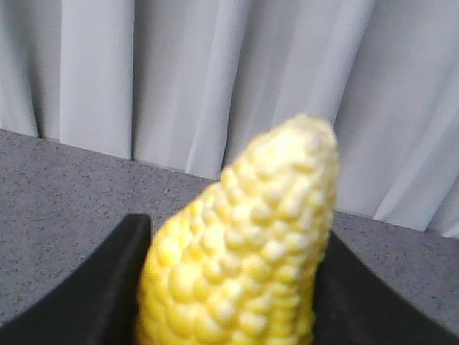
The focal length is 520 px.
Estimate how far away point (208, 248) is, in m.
0.093
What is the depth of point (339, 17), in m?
0.513
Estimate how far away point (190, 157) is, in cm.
68.2
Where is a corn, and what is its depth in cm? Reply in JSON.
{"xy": [225, 322], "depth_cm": 9.1}
